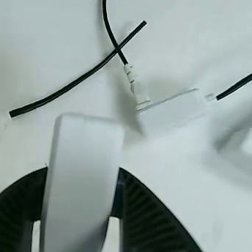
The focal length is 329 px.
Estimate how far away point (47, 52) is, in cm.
26.7
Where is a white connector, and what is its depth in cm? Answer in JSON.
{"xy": [79, 196], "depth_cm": 11.4}
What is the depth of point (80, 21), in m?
0.271
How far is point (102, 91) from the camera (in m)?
0.264
